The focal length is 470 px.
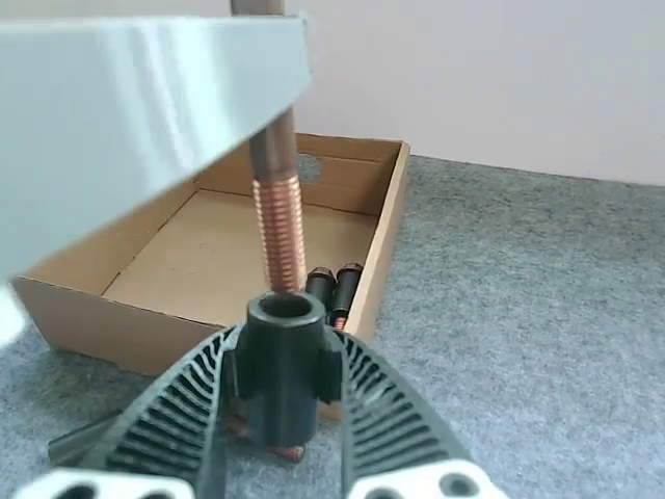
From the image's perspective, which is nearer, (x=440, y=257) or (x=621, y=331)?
(x=621, y=331)

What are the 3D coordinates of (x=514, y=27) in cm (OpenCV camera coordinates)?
(14.2, -15.9, 35.3)

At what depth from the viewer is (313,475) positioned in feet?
0.729

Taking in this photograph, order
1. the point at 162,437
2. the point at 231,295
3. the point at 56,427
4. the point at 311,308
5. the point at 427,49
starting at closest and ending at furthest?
1. the point at 162,437
2. the point at 311,308
3. the point at 56,427
4. the point at 231,295
5. the point at 427,49

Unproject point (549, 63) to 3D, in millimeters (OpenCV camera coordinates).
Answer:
(171, -135, 359)

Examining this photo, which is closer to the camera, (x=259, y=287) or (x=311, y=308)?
(x=311, y=308)

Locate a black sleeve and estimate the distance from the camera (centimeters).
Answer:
(281,364), 10.9 centimeters

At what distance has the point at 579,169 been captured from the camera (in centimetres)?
40.1

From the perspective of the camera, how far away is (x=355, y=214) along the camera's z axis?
1.252 feet

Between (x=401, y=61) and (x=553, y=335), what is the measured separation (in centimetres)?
24.9

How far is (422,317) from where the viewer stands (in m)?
0.292

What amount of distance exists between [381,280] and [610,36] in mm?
243

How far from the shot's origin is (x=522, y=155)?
0.411m

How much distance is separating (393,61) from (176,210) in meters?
0.222

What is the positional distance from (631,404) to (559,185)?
207 mm

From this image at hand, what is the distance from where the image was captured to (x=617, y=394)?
0.247 m

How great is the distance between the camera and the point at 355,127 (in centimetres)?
45.3

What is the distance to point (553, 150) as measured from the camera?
399 mm
